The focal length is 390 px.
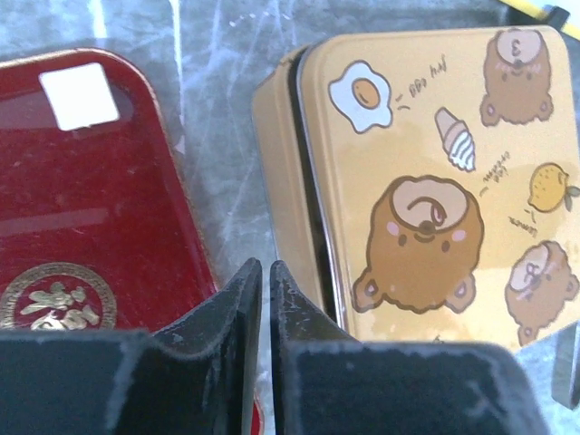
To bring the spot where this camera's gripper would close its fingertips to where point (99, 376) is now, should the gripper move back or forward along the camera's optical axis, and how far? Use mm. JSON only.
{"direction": "back", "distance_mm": 113}

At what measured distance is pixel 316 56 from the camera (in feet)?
0.534

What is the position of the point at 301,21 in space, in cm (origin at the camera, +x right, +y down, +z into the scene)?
(0.7, -11.9, 23.7)

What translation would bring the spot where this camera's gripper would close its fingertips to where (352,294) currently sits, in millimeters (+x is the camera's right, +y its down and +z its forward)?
(38, 17, 29)

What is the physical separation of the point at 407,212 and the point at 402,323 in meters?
0.055

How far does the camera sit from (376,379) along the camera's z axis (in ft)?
0.107

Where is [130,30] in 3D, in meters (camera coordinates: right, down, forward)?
(-0.085, -0.100, 0.206)

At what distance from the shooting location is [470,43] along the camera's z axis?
198 millimetres

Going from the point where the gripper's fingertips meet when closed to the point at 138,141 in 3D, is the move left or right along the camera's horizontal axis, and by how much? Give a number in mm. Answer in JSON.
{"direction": "left", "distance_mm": 72}

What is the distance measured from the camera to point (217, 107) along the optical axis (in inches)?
8.82

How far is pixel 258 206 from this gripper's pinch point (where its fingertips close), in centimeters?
9.2

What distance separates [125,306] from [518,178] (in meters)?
0.231

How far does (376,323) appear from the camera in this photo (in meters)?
0.187

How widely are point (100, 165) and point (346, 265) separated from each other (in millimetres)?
137

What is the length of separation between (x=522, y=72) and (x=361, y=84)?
0.367 ft

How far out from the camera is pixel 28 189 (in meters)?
0.192

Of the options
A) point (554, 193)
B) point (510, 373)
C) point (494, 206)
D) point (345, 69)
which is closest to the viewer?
point (510, 373)

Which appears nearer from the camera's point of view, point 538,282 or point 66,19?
point 66,19

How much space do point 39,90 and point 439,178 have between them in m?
0.203

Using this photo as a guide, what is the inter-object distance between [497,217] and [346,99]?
115 mm

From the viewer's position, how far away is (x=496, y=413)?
0.030 m

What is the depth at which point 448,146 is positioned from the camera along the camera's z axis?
0.649 ft

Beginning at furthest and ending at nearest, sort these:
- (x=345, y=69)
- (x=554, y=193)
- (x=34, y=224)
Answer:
(x=554, y=193) > (x=34, y=224) > (x=345, y=69)

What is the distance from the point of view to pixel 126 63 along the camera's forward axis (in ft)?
0.612

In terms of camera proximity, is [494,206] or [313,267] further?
[494,206]

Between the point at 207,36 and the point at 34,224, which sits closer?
the point at 34,224

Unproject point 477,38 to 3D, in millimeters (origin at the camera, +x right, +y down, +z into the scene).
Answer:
(95, -91, 199)
